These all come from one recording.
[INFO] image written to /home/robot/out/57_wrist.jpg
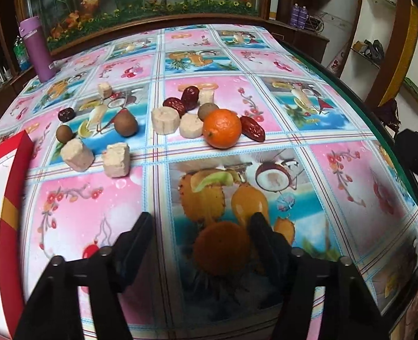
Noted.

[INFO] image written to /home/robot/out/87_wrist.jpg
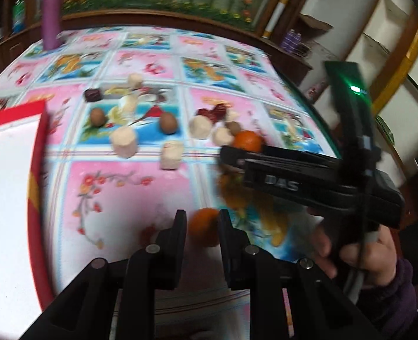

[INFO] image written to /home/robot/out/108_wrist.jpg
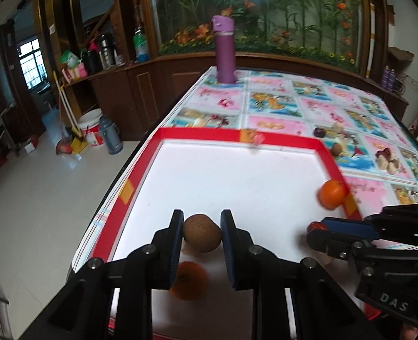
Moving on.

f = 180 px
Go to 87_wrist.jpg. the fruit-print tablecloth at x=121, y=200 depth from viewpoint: 0.14 meters
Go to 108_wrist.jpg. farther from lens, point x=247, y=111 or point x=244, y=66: point x=244, y=66
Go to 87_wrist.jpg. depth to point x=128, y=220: 0.14 meters
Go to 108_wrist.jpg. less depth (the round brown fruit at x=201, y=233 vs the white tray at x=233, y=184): the round brown fruit
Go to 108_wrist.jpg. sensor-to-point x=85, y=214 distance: 1.03 meters
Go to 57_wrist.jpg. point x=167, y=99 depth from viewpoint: 0.18 meters
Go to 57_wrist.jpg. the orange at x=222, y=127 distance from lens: 0.14 meters
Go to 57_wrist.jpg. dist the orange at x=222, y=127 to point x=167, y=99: 0.08 meters
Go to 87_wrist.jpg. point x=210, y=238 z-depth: 0.13 meters
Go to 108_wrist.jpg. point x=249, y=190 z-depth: 0.21 meters
